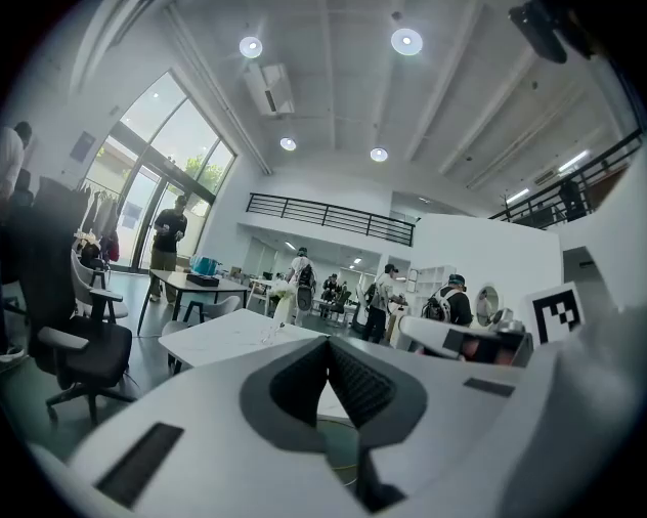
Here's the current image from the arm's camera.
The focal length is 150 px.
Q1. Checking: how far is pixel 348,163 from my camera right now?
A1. about 16.8ft

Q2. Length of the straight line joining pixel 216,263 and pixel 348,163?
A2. about 17.6ft

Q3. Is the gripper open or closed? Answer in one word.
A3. Closed

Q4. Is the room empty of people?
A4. No, several people are there.

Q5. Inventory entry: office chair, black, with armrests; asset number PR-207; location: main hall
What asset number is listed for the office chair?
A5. PR-207

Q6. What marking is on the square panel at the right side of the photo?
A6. It has a black, blocky square marker pattern on a white background.

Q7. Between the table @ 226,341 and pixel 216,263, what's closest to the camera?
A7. the table @ 226,341

